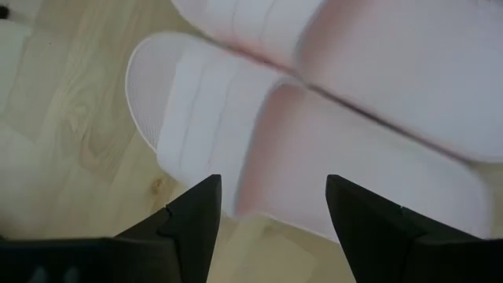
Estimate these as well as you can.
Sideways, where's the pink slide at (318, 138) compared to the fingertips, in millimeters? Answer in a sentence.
Measured left/right from the fingertips, the pink slide at (318, 138) sits 37 millimeters right.
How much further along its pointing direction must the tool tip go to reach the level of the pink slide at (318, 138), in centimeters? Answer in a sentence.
Looking down the gripper's axis, the fingertips are behind the pink slide at (318, 138) by 7.9 centimeters.
